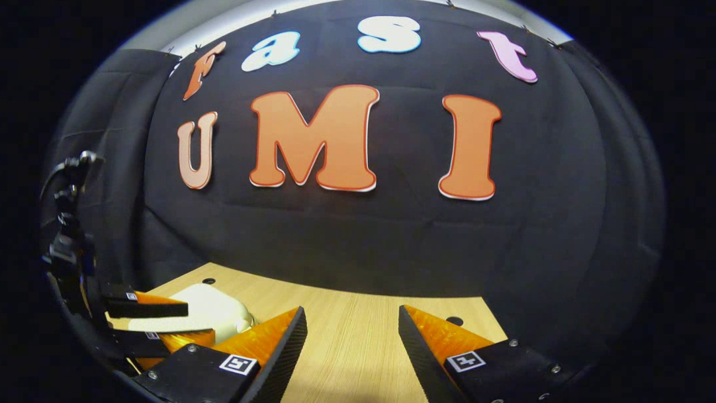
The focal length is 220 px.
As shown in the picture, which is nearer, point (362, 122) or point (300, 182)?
point (362, 122)

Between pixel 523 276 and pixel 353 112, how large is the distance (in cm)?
75.8

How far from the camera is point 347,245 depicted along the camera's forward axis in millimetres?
566

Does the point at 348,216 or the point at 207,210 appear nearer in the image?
the point at 348,216

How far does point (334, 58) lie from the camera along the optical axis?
475 millimetres

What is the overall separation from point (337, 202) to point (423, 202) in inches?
8.49

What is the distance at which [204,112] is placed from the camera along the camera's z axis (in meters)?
0.563

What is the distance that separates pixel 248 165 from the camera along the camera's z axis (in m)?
0.558

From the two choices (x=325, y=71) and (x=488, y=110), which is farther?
(x=325, y=71)

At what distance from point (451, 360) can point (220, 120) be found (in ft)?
2.627

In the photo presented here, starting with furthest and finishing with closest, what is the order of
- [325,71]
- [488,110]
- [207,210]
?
1. [207,210]
2. [325,71]
3. [488,110]

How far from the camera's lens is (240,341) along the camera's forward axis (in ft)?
0.257

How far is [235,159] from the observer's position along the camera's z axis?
562mm

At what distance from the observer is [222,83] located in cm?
54.5

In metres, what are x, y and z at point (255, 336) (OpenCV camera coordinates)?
(-0.058, 0.086, 0.087)

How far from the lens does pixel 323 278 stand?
613mm

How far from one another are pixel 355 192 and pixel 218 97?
63.1 centimetres

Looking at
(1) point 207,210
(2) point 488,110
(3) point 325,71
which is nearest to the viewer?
(2) point 488,110

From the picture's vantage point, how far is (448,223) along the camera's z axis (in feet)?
1.680

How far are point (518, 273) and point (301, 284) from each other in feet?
2.376

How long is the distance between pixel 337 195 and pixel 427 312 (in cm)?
45.7

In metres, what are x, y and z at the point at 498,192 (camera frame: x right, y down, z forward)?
(0.370, -0.034, 0.474)

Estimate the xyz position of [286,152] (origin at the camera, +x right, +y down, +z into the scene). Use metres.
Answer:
(-0.187, -0.149, 0.528)
